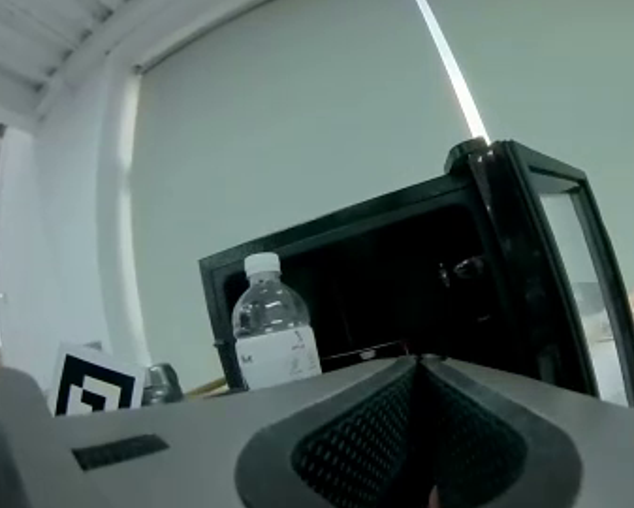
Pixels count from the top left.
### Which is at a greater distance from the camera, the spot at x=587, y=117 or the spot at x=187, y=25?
the spot at x=187, y=25

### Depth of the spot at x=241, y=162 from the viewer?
125 centimetres

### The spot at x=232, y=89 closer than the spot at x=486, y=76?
no

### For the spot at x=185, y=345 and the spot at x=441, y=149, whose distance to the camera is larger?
the spot at x=185, y=345

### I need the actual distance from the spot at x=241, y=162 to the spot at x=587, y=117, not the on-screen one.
149 centimetres

